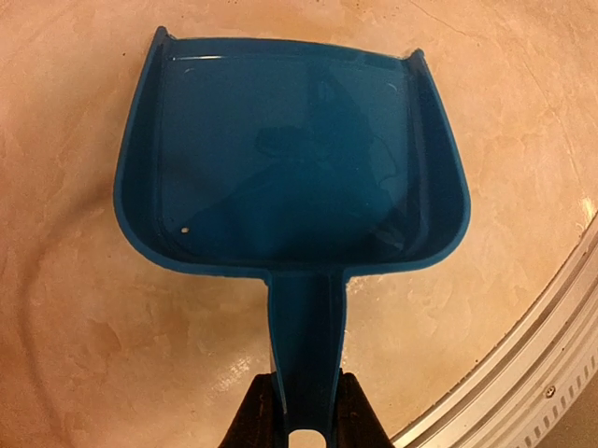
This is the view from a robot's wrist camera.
Input: Find out if the blue dustpan at (290,159) is farther than 30 centimetres from the camera
Format: JSON
Output: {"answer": false}
Input: How far into the scene is pixel (31,308), counting from the camera (cm)? Format: JSON
Output: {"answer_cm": 12.4}
Input: If I drew a straight line from pixel (445,337) to the blue dustpan at (290,159), how long would it be (cm)? Format: JSON
Output: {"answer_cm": 12.2}
Input: Less than 5.9 centimetres between the lens and pixel (336,309)? Format: JSON
Output: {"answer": false}
